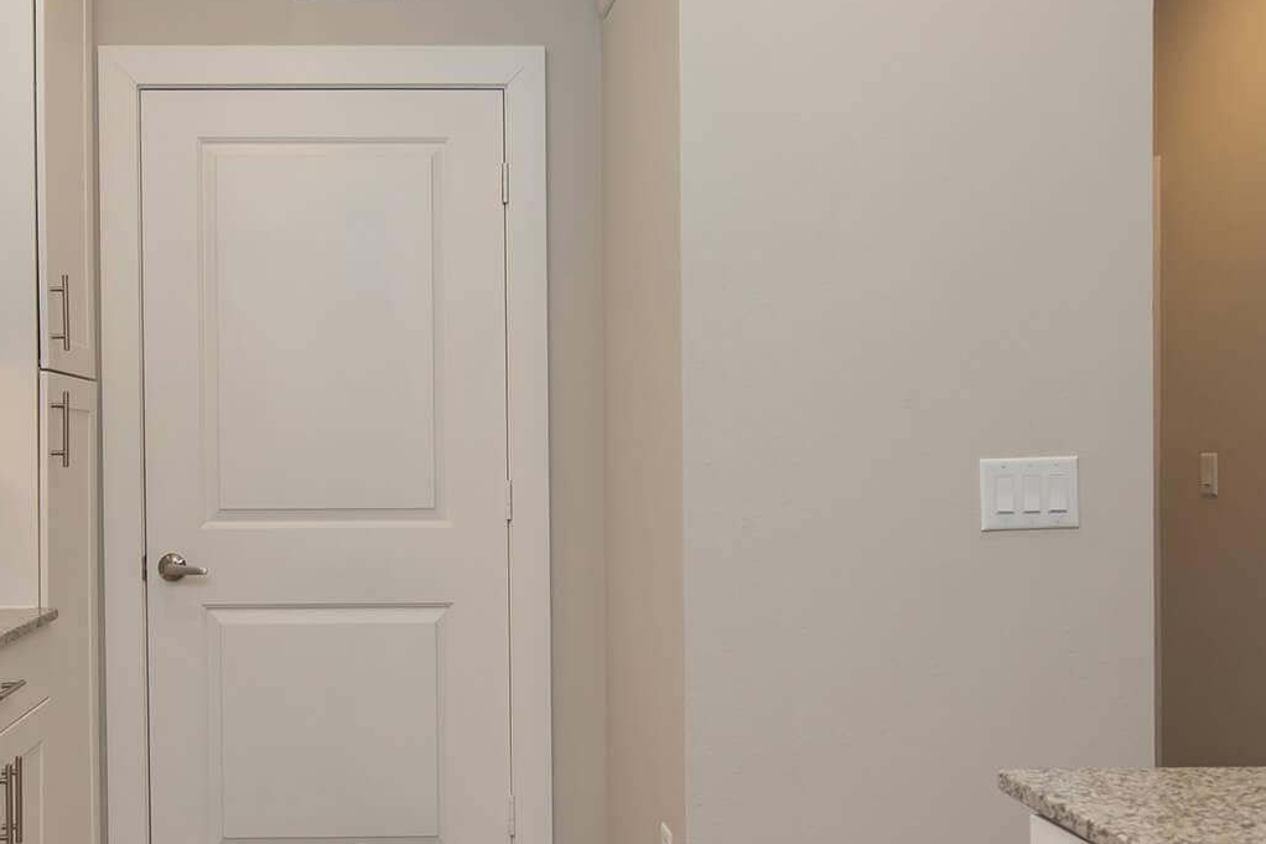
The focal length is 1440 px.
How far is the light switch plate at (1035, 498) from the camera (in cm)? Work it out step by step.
Edge pixels: (979, 494), (1078, 494)
Physical size: about 16.7 cm
Size in the image = 1078 - 979 = 99 px
Distance from the camera = focal length * physical size / size in the image = 1440 * 16.7 / 99 = 242.9 cm
